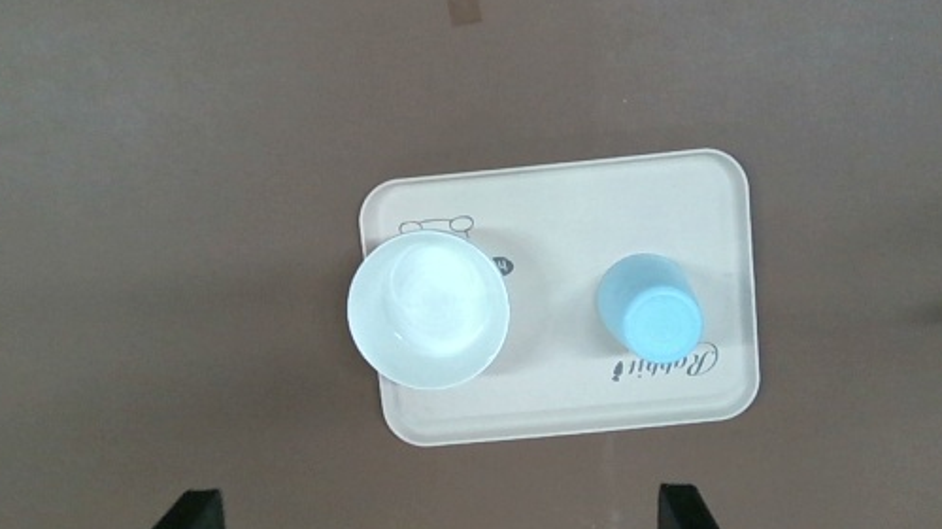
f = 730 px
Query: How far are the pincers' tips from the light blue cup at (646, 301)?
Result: Roughly 351mm.
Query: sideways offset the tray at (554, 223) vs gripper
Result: Right: 60mm.
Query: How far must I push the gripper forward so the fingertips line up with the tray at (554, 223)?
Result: Roughly 424mm.
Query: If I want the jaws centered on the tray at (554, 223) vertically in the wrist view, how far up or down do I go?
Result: Up: 25mm.
